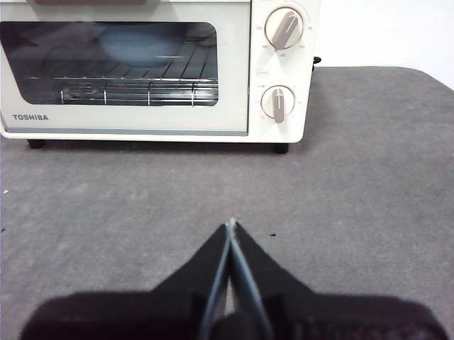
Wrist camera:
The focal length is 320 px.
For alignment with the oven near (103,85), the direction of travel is left.
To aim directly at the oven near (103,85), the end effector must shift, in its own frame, up.
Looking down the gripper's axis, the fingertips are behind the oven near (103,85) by 0.25 metres.
